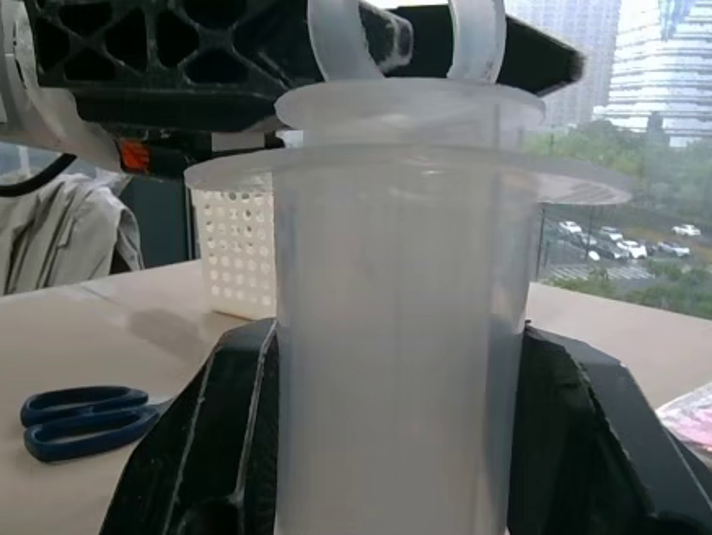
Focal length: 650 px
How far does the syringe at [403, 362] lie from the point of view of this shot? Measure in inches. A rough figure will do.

3 inches

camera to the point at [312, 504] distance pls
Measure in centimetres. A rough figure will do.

8 centimetres

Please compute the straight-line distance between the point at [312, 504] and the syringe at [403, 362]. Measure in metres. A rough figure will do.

0.02 metres

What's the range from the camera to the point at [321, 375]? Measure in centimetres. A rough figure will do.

8 centimetres

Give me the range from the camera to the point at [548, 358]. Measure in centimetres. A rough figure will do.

8 centimetres

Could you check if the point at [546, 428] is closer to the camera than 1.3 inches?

No

